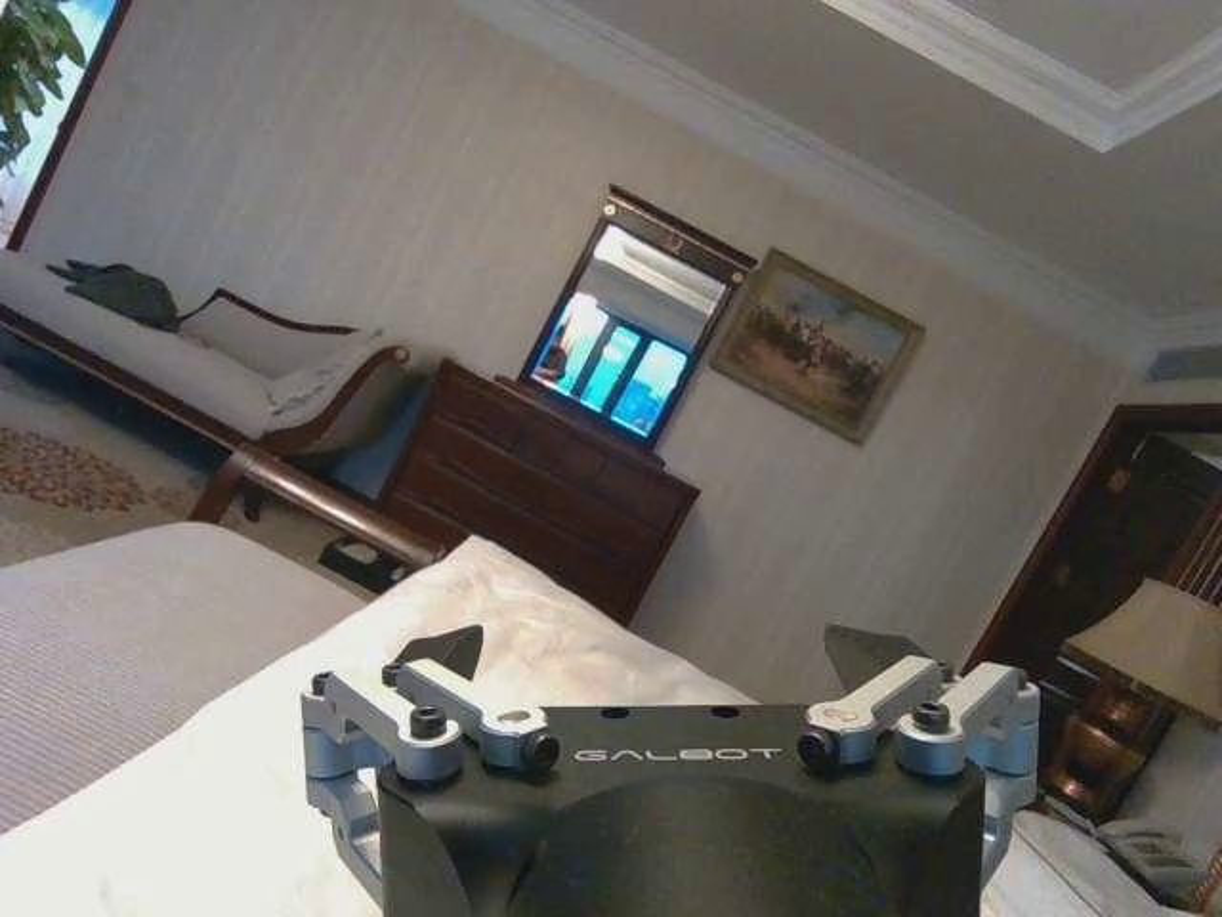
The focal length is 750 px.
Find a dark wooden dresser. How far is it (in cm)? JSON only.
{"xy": [493, 467], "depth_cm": 296.6}
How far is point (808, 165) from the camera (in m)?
3.323
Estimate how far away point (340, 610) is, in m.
1.395
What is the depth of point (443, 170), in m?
3.345
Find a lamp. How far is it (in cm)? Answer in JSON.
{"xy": [1159, 640], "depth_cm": 210.2}
